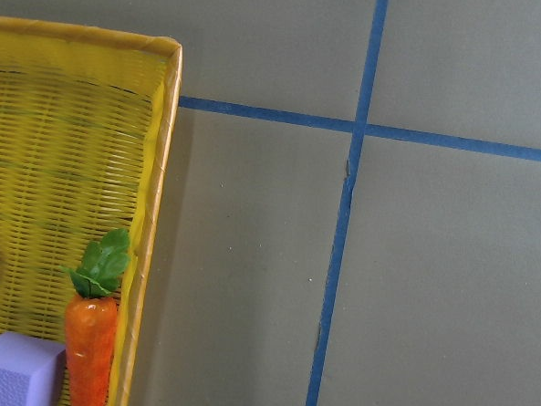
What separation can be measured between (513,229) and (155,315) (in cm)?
32.5

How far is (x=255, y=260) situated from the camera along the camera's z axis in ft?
1.24

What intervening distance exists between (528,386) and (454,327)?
0.08 metres

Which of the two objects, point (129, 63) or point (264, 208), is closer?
point (129, 63)

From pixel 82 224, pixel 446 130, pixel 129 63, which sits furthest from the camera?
pixel 82 224

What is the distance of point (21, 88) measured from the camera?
1.247ft

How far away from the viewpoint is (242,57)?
371 mm

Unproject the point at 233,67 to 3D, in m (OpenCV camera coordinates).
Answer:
(-0.033, -0.120, 0.372)

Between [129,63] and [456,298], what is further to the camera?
[456,298]

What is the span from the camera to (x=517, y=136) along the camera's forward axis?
35.3 cm

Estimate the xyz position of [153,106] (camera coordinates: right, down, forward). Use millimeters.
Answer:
(-97, -81, 354)

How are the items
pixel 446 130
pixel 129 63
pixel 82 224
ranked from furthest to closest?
pixel 82 224, pixel 446 130, pixel 129 63

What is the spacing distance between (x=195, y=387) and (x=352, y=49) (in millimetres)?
334

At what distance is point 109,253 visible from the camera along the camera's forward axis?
36.6cm

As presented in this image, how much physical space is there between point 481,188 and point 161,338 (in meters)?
0.31

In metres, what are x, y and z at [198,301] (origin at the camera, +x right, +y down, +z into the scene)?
(-0.065, 0.090, 0.385)

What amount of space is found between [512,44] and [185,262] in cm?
33.9

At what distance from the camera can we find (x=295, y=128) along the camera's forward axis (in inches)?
14.56

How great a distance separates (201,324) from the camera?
38.6 cm

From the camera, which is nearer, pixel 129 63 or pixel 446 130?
pixel 129 63

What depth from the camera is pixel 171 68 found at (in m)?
0.31

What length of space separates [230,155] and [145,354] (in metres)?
0.20

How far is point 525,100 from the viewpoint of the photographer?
351 mm
